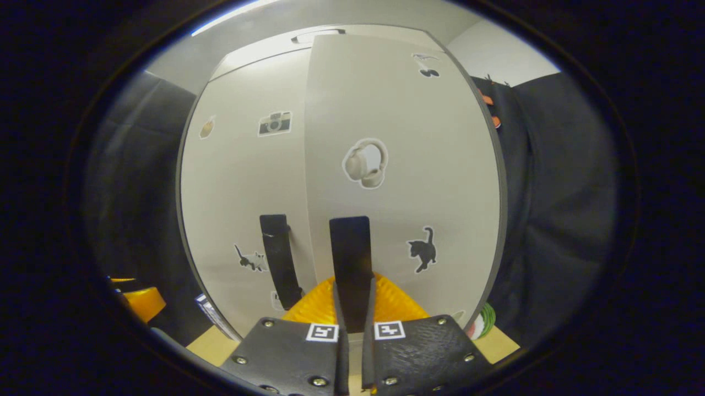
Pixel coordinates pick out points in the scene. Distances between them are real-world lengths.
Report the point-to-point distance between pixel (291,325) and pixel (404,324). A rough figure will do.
That's roughly 2in.

